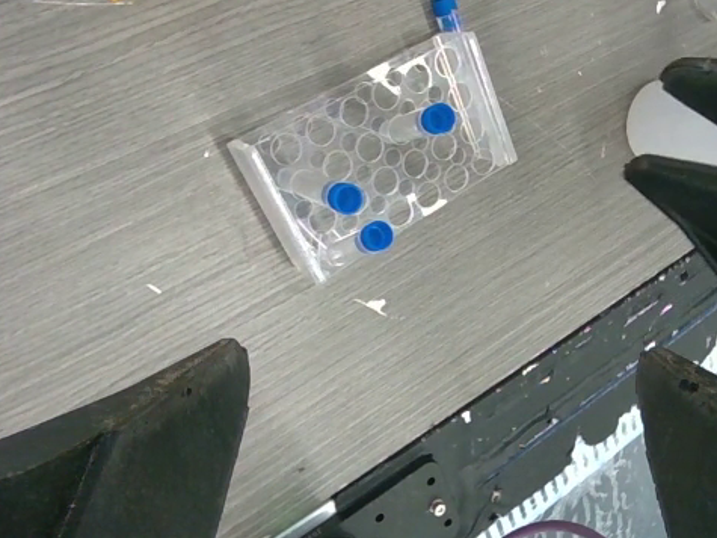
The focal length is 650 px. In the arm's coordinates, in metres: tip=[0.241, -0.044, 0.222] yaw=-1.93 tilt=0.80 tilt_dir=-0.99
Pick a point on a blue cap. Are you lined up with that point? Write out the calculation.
Blue cap: at (378, 231)
Going straight down, the gripper lands at: (226, 216)
Gap right in the picture ≈ 0.046 m
Gap up in the picture ≈ 0.001 m
Picture right, in the arm's axes = (cos(yaw), sin(yaw)) = (cos(-1.93), sin(-1.93)) = (-0.352, -0.936)
Picture up, in the arm's axes = (-sin(yaw), cos(yaw)) = (0.936, -0.352)
Move = gap right · picture right + gap up · picture up = 0.046 · (-0.352, -0.936) + 0.001 · (0.936, -0.352) = (-0.015, -0.043) m
New position = tip + move = (0.241, -0.044) + (-0.015, -0.043) = (0.226, -0.087) m
Length of the move = √((-0.015)² + (-0.043)²) = 0.046 m
Lined up (within 0.02 m)? 0.046 ≥ 0.02, so no
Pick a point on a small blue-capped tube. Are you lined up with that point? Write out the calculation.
Small blue-capped tube: at (444, 5)
Going straight down, the gripper lands at: (226, 216)
Gap right in the picture ≈ 0.119 m
Gap up in the picture ≈ 0.105 m
Picture right, in the arm's axes = (cos(yaw), sin(yaw)) = (cos(-1.93), sin(-1.93)) = (-0.352, -0.936)
Picture up, in the arm's axes = (-sin(yaw), cos(yaw)) = (0.936, -0.352)
Move = gap right · picture right + gap up · picture up = 0.119 · (-0.352, -0.936) + 0.105 · (0.936, -0.352) = (0.056, -0.148) m
New position = tip + move = (0.241, -0.044) + (0.056, -0.148) = (0.297, -0.192) m
Length of the move = √(0.056² + (-0.148)²) = 0.158 m
Lined up (within 0.02 m)? 0.158 ≥ 0.02, so no
